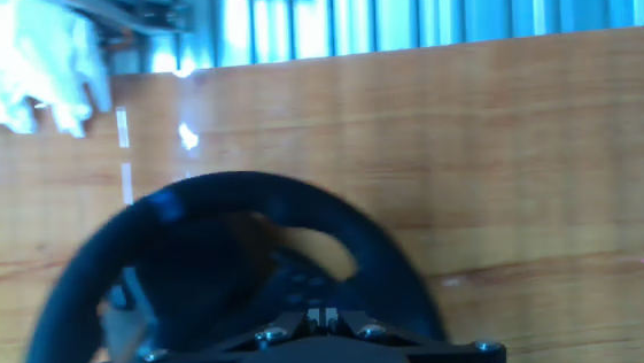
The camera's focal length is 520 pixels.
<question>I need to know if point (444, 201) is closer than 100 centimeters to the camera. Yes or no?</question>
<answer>yes</answer>
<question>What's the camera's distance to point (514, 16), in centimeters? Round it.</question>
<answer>around 45 centimeters</answer>
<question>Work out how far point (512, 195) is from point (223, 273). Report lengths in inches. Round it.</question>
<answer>around 10 inches</answer>
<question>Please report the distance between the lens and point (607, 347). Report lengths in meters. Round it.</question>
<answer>around 0.44 meters</answer>
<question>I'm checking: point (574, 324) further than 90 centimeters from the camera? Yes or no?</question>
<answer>no</answer>
